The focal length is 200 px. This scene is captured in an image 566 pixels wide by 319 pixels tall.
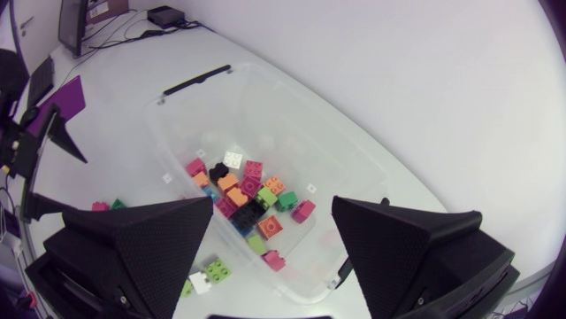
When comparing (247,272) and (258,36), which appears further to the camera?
(258,36)

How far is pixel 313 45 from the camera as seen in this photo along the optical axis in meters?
0.51

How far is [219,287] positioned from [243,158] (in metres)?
0.25

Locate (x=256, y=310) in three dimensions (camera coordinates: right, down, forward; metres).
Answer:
(-0.030, 0.254, 0.242)

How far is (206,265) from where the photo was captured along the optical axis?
0.27 metres

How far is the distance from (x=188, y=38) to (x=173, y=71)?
0.24 m

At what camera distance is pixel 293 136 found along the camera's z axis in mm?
300

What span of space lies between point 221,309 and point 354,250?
28.0 centimetres

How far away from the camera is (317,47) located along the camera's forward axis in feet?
1.66

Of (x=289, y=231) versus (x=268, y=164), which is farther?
(x=268, y=164)

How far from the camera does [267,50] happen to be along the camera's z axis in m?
0.62

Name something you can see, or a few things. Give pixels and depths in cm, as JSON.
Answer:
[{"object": "container", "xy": [264, 84], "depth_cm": 29.1}]

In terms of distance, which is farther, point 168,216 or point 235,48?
point 235,48

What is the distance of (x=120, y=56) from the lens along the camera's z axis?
526 millimetres

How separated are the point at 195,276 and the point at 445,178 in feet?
2.12

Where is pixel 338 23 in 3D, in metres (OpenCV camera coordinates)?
(0.162, -0.322, 0.424)

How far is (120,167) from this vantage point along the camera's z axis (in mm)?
322

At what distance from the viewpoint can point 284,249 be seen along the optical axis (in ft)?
1.03
